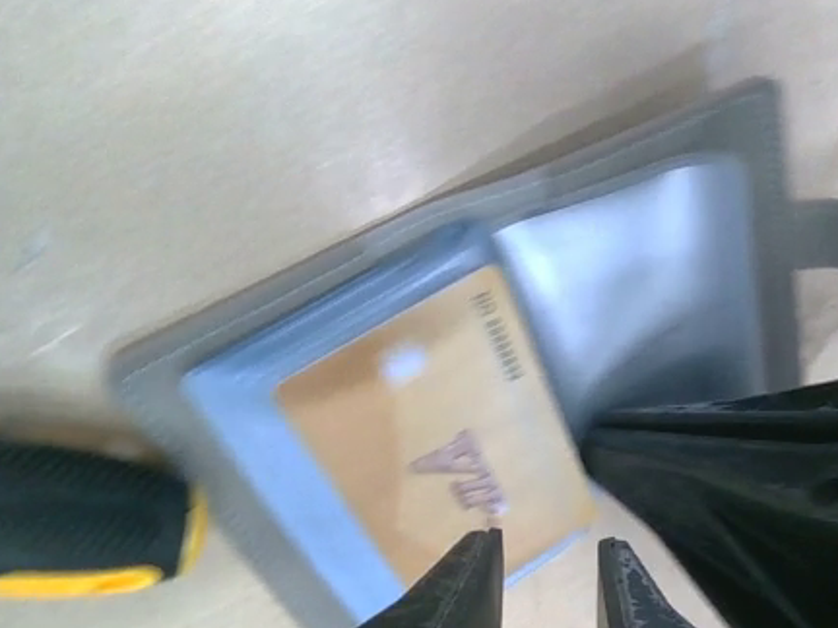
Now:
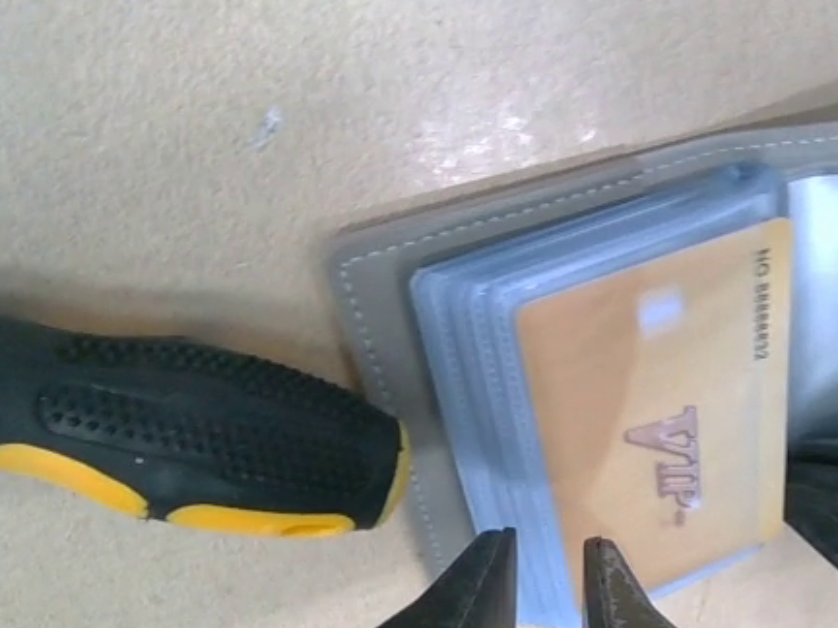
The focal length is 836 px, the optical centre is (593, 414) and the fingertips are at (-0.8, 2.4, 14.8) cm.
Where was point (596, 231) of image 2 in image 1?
[331, 309]
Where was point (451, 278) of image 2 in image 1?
[215, 372]
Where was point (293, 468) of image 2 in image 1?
[90, 534]
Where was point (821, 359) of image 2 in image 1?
[586, 357]
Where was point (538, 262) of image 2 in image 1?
[286, 346]
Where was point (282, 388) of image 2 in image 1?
[70, 472]
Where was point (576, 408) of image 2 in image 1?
[355, 453]
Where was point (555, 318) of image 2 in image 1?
[309, 388]
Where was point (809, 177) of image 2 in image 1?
[512, 224]
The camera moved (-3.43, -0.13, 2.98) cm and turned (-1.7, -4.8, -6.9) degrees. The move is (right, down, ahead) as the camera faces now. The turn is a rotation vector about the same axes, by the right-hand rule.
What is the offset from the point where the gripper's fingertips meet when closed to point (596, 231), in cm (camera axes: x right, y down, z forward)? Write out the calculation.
Same point in image 1: (331, 309)
Lens distortion: small
With the camera's turn undone = (331, 309) rotated by (1.7, 4.8, 6.9) degrees = (421, 260)
Shift in x = 421 - 596 = -175 px
Pixels from centre = 421 - 593 = -172 px
Depth = (focal length * move right - pixels from centre * move ahead) / shift = (836 * (-3.43) - (-172) * 2.98) / (-175) = (-2867.48 - (-512.56)) / (-175) = -2354.92 / (-175) = 13.5 cm
Right of the camera = (x - centre x) * depth / focal length = (596 - 593) * 13.5 / 836 = 0.0 cm
Down from the camera = (y - centre y) * depth / focal length = (231 - 414) * 13.5 / 836 = -3.0 cm
Offset = (right, down, depth) - fingertips = (0.0, -3.0, 13.5) - (-0.8, 2.4, 14.8) = (0.8, -5.4, -1.3) cm
Would closing now pinch that exact spot? no
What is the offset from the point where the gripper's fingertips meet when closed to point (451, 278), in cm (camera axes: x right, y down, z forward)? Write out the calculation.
Same point in image 1: (215, 372)
Lens distortion: small
With the camera's turn undone = (215, 372) rotated by (1.7, 4.8, 6.9) degrees = (304, 309)
Shift in x = 304 - 451 = -147 px
Pixels from centre = 304 - 593 = -289 px
Depth = (focal length * move right - pixels from centre * move ahead) / shift = (836 * (-3.43) - (-289) * 2.98) / (-147) = (-2867.48 - (-861.22)) / (-147) = -2006.26 / (-147) = 13.6 cm
Right of the camera = (x - centre x) * depth / focal length = (451 - 593) * 13.6 / 836 = -2.3 cm
Down from the camera = (y - centre y) * depth / focal length = (278 - 414) * 13.6 / 836 = -2.2 cm
Offset = (right, down, depth) - fingertips = (-2.3, -2.2, 13.6) - (-0.8, 2.4, 14.8) = (-1.5, -4.6, -1.2) cm
Would closing now pinch that exact spot? no
